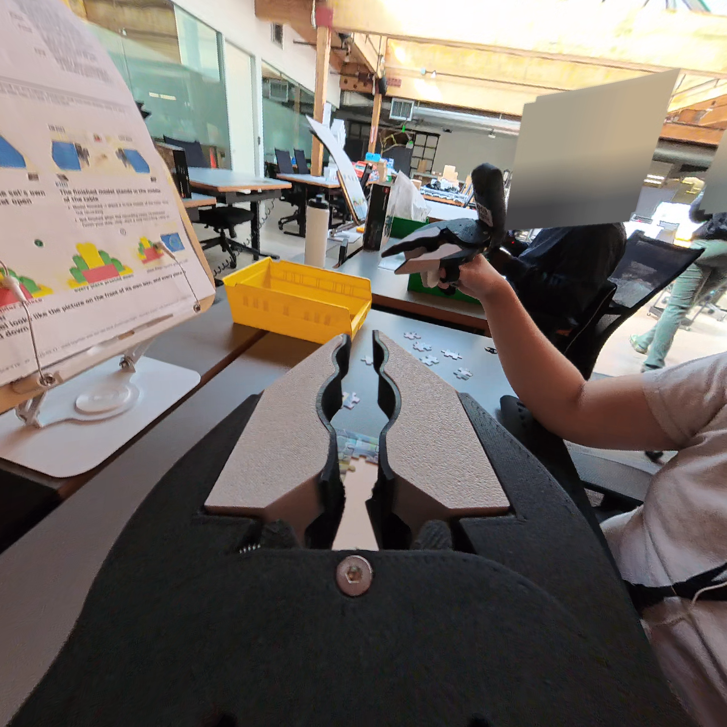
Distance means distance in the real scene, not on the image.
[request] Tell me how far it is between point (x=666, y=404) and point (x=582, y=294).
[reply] Around 82.7 centimetres.
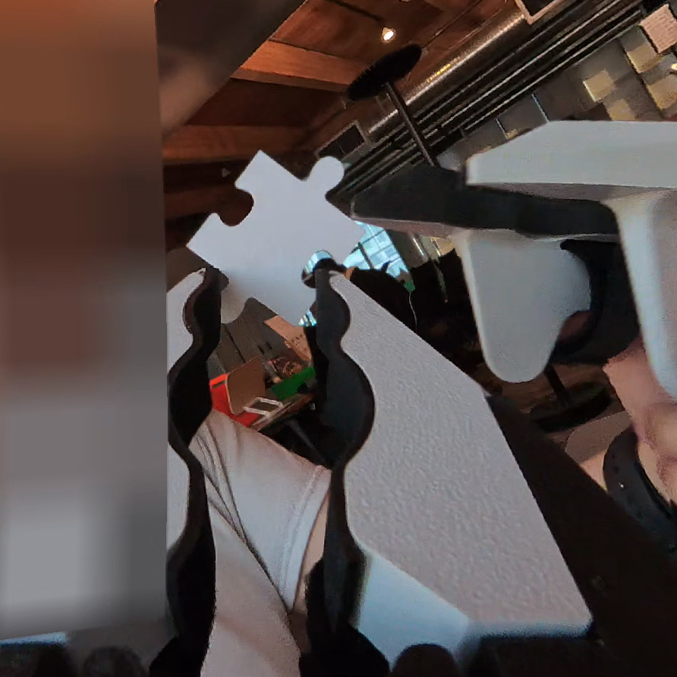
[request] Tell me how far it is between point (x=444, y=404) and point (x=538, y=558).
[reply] Around 2.8 centimetres.
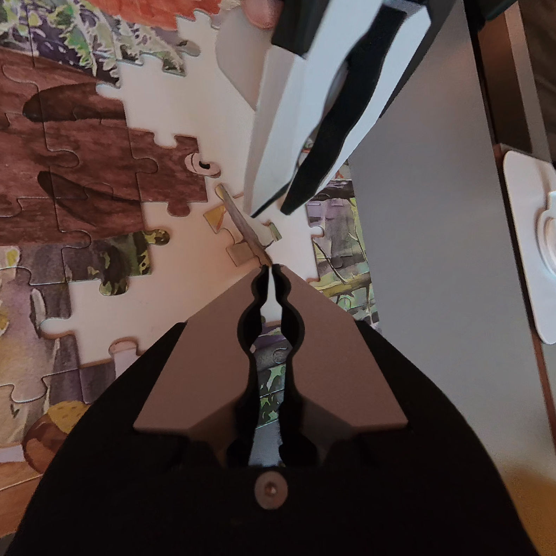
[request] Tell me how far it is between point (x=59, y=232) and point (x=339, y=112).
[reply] Around 13.4 centimetres.
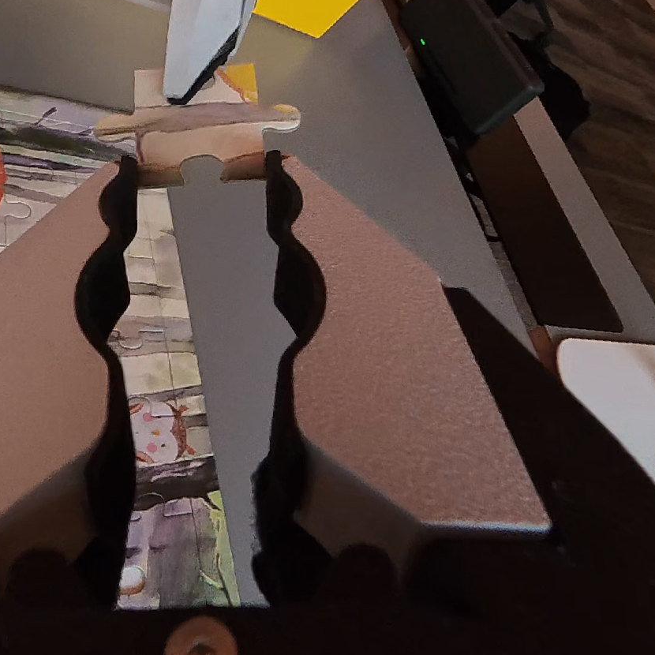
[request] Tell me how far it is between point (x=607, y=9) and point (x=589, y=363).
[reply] Around 443.4 centimetres.
